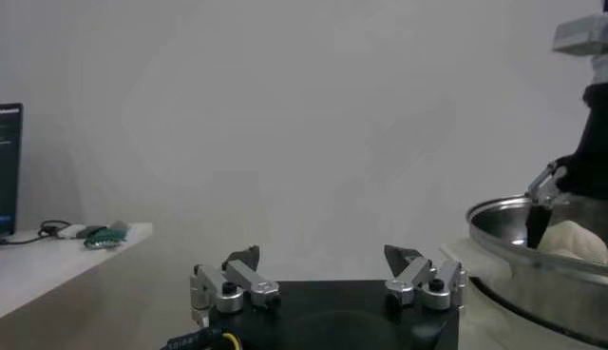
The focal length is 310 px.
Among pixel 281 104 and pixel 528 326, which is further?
pixel 281 104

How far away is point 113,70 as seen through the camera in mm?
676

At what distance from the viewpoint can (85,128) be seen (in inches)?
27.62

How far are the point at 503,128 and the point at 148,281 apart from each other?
0.85m

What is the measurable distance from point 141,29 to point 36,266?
49.6 cm

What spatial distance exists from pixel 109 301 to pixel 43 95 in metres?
0.50

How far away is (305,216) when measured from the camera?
678mm

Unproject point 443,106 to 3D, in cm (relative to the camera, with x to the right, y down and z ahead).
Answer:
(27.2, -14.1, 62.0)

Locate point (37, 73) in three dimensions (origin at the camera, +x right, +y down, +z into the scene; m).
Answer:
(-0.605, -0.233, 0.694)

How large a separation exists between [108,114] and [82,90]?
0.08 m

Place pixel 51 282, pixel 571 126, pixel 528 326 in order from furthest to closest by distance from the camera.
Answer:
pixel 571 126, pixel 51 282, pixel 528 326

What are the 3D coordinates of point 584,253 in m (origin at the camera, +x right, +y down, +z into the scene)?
(0.350, 0.095, 0.389)

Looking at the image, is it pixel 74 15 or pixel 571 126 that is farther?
pixel 74 15

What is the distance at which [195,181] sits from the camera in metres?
0.69

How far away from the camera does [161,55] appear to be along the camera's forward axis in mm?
661

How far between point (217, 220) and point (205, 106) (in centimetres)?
25.0

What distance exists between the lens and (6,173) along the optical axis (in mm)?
591

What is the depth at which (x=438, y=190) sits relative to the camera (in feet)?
2.11

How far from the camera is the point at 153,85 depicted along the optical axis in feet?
2.21

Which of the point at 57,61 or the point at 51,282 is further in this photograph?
the point at 57,61

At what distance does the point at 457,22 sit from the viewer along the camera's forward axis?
0.60 metres

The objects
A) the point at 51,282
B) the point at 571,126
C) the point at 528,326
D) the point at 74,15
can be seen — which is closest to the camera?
the point at 528,326

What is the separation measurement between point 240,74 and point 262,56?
5.9 cm
